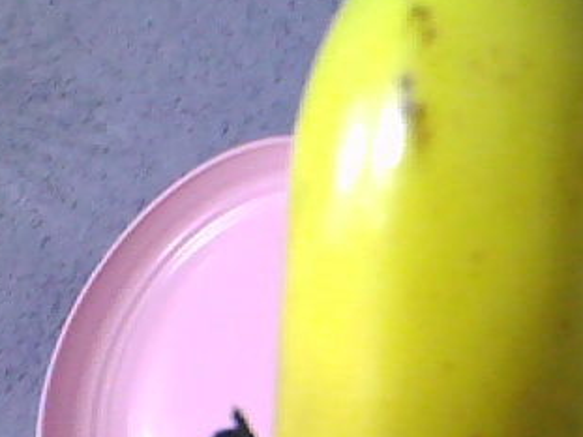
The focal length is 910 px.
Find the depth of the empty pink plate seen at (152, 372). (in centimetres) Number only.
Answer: 44.7
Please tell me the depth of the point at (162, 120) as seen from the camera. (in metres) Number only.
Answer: 0.568
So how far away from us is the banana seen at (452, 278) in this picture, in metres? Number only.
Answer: 0.079
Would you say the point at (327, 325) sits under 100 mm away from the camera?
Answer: Yes
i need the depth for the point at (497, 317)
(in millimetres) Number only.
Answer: 79
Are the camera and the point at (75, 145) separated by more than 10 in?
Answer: Yes
